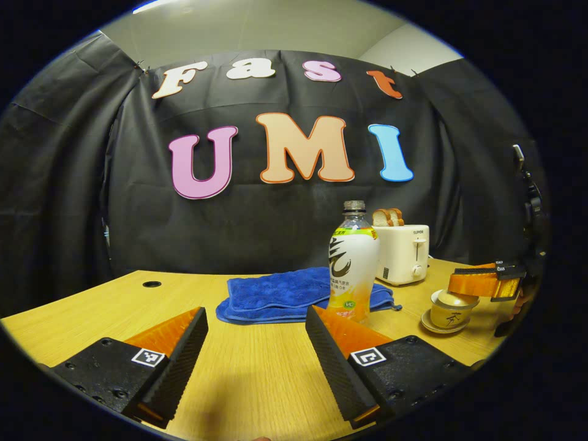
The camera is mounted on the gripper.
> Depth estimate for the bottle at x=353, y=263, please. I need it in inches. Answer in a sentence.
The camera's distance to the bottle at x=353, y=263 comes out to 8.5 inches.
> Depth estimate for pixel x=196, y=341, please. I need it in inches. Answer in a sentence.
The camera's distance to pixel x=196, y=341 comes out to 3.6 inches.
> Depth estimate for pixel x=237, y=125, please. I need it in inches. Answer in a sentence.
The camera's distance to pixel x=237, y=125 comes out to 27.5 inches.
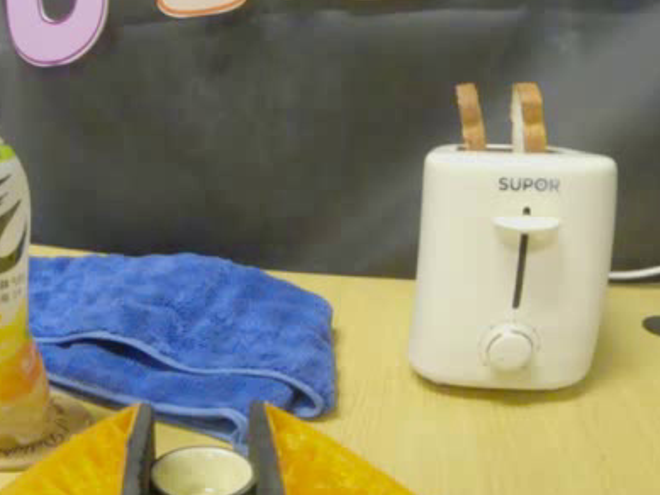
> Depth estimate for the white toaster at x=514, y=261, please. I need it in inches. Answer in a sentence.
The camera's distance to the white toaster at x=514, y=261 comes out to 12.8 inches.
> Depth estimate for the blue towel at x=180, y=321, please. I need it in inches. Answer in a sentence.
The camera's distance to the blue towel at x=180, y=321 comes out to 14.4 inches.
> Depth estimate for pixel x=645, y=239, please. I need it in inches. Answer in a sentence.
The camera's distance to pixel x=645, y=239 comes out to 23.7 inches.
